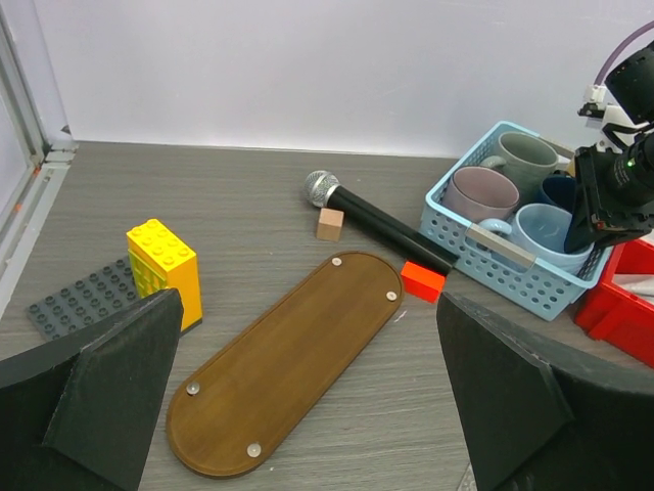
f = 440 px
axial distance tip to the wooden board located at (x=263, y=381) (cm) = 8.6
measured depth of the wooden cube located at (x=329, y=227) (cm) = 56.8
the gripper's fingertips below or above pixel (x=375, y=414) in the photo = above
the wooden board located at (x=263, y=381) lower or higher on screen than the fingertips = lower
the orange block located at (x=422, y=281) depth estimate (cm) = 52.3
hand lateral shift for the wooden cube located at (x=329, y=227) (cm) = 2.2 right
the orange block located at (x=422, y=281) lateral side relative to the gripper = right
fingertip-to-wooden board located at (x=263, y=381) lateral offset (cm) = 4.5 left
